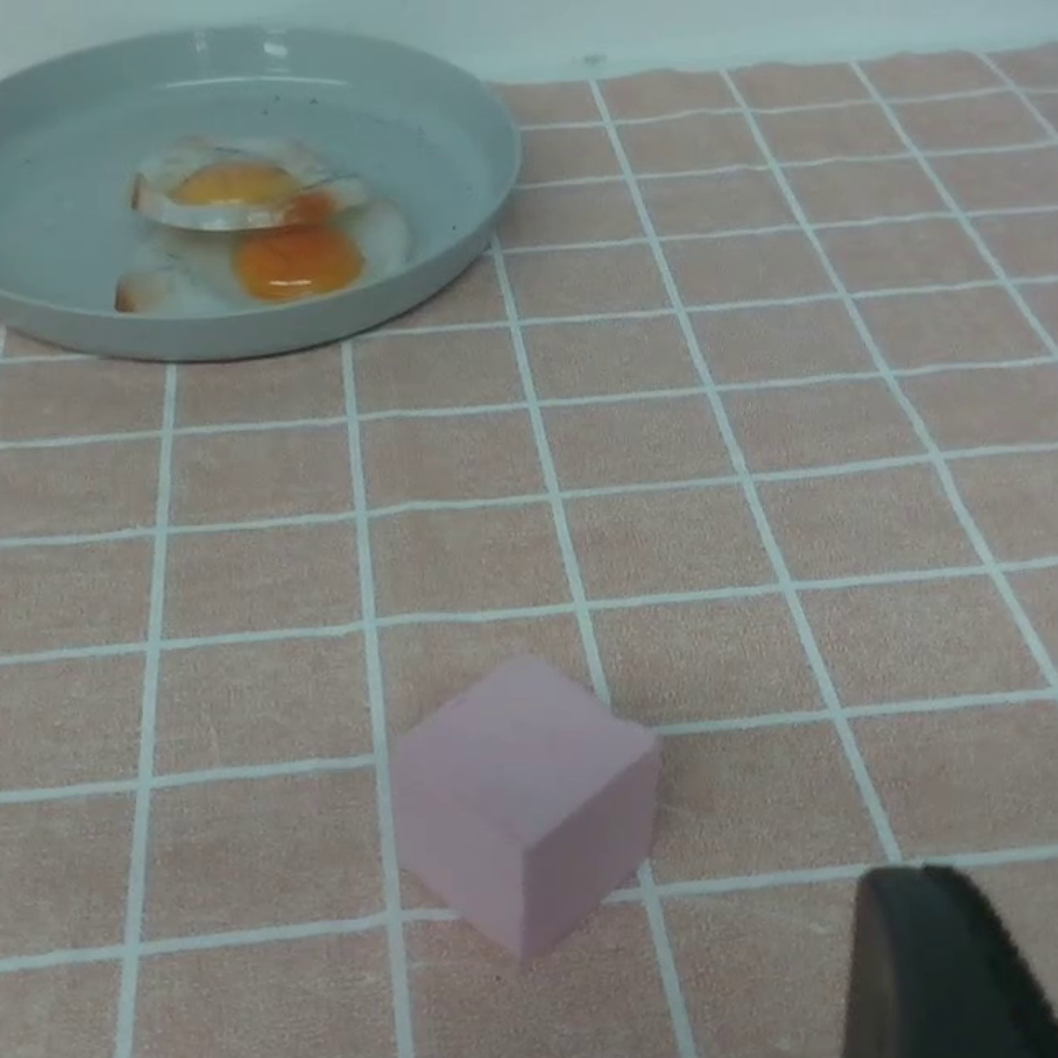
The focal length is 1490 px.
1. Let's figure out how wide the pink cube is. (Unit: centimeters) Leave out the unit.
5
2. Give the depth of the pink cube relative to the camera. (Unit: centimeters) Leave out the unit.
26
